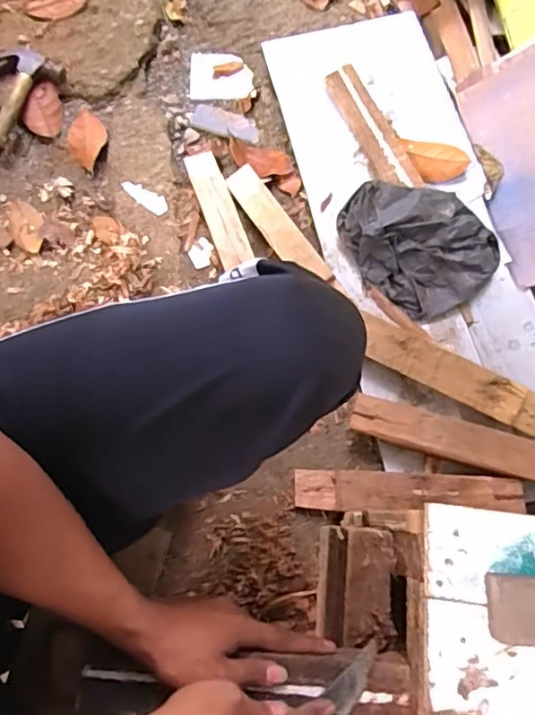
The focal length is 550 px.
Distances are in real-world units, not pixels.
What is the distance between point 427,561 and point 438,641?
0.201 ft

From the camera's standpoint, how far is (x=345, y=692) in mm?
497

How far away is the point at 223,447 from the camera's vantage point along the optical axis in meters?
0.39

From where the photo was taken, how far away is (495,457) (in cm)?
82.4

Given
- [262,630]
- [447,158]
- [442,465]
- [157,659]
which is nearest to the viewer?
[157,659]

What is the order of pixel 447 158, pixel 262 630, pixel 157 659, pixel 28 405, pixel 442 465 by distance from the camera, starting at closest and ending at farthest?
pixel 28 405, pixel 157 659, pixel 262 630, pixel 442 465, pixel 447 158

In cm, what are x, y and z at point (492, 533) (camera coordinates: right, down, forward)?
(18.7, 14.8, 50.7)

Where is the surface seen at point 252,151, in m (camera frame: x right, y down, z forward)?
(-0.033, -0.375, 0.987)

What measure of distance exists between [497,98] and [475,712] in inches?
34.90

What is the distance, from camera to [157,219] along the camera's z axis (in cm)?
92.2

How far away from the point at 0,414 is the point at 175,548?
19.80 inches

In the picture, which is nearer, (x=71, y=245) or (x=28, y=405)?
(x=28, y=405)

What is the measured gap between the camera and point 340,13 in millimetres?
1083

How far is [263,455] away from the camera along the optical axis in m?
0.41

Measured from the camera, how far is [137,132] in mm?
971

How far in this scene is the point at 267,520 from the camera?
82.6 centimetres

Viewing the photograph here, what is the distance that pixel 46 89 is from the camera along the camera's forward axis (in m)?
0.96

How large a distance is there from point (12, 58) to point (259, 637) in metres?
1.02

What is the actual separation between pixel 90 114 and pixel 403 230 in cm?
60.6

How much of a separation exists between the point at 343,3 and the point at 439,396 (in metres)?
0.79

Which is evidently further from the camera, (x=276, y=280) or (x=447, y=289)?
(x=447, y=289)

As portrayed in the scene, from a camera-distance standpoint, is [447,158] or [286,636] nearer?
[286,636]

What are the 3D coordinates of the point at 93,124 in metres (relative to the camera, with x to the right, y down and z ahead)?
(-0.326, -0.435, 0.974)
